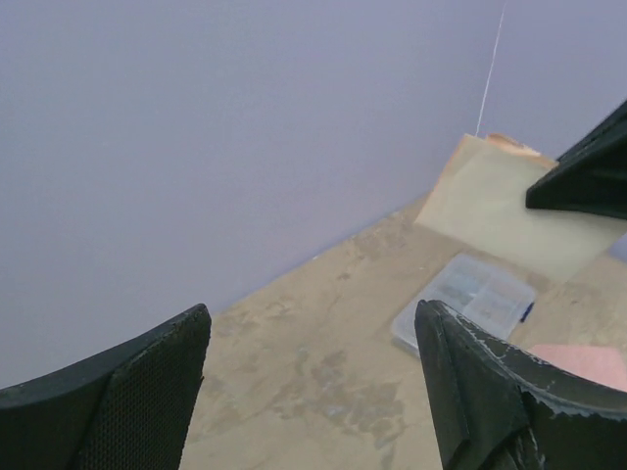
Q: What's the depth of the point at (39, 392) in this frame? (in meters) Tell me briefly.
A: From the viewpoint of this photo, the point at (39, 392) is 0.071 m away.
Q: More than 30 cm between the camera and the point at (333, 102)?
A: yes
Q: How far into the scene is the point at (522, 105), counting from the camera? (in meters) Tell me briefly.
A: In camera coordinates, the point at (522, 105) has a depth of 0.797 m.
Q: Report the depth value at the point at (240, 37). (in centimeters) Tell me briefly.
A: The depth of the point at (240, 37) is 49.2 cm.
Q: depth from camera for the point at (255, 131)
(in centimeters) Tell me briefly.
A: The point at (255, 131) is at a depth of 56.3 cm.
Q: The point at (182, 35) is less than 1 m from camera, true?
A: yes
